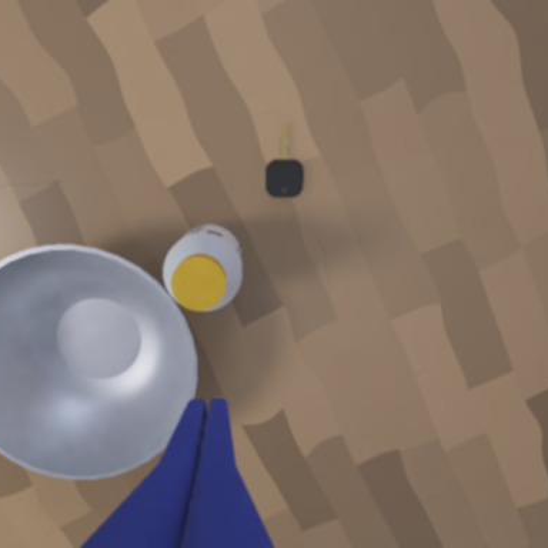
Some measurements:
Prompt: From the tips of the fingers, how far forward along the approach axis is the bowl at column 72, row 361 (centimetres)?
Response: 20.2

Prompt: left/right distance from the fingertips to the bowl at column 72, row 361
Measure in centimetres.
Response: 12.1 left

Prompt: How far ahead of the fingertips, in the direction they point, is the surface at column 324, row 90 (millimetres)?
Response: 197

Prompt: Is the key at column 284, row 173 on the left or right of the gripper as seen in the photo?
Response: right

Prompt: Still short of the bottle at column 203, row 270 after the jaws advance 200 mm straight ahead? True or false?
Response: false

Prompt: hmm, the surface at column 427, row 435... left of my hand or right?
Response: right

